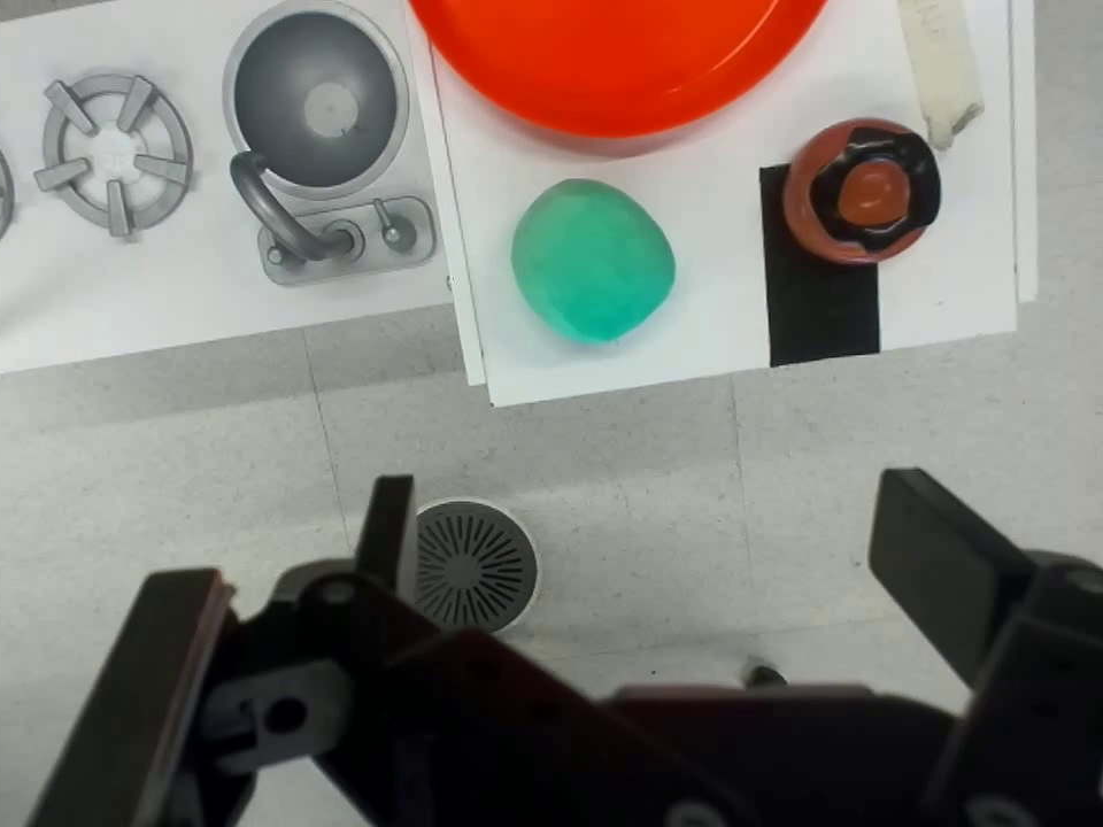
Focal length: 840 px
would the green plushie be more than 15 centimeters across
(Y/N)
Answer:
N
Depth comparison between the drain cover and the green plushie: which is farther?
Answer:
The drain cover
Would you say the orange plate or the grey tap is farther from the camera?
Answer:
The grey tap
